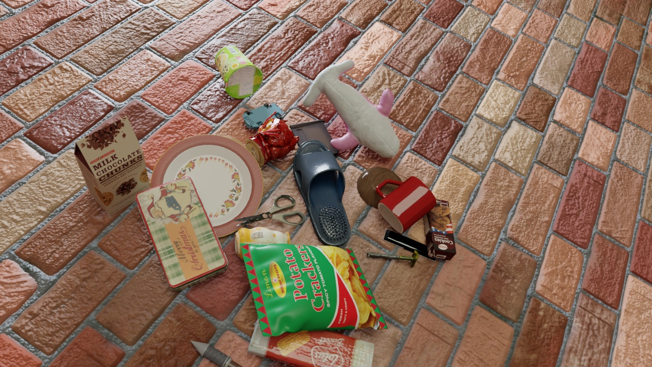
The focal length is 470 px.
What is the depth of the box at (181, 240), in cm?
90.0
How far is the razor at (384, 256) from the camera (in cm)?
99.6
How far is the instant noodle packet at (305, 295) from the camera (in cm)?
87.2
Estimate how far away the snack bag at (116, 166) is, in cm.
87.9
